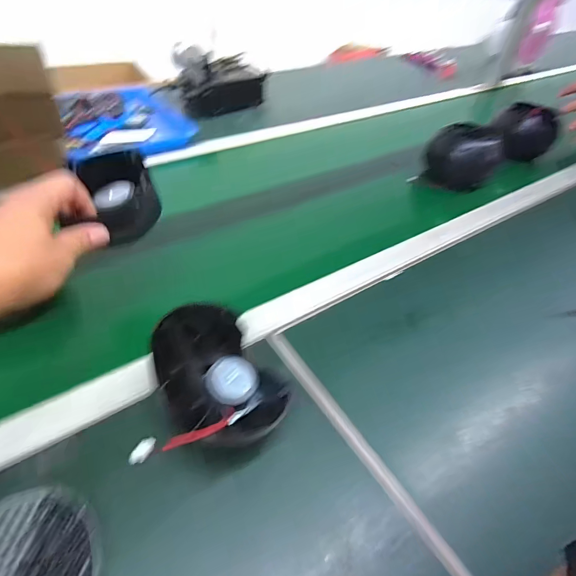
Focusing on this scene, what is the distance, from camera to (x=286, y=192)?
1.039 meters

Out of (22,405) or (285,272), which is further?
(285,272)

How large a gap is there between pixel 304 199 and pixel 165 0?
1.858 m

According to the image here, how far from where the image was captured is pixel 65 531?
0.268 meters

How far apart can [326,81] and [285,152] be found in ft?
2.836

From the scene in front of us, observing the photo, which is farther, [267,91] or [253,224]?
[267,91]

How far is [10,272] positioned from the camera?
0.227 metres

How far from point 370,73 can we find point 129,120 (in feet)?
3.800

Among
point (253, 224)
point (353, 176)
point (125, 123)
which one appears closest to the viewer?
point (125, 123)

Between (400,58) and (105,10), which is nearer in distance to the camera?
(400,58)

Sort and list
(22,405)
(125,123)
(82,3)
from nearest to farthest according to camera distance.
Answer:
(22,405), (125,123), (82,3)

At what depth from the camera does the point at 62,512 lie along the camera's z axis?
0.905 ft

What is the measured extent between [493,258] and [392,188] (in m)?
0.520

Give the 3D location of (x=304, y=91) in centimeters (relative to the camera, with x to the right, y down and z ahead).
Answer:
(7.4, -91.7, 169.4)

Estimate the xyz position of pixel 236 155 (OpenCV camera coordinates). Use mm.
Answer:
(-146, -375, 1025)

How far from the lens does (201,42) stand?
203.1 centimetres

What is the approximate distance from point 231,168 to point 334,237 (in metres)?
0.351

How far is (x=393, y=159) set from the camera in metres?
0.824

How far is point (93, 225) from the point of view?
309mm

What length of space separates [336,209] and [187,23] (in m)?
1.839

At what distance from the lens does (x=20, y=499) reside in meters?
0.282

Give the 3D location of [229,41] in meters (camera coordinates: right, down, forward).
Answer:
(-0.344, -1.445, 2.103)

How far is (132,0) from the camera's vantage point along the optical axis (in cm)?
191.3
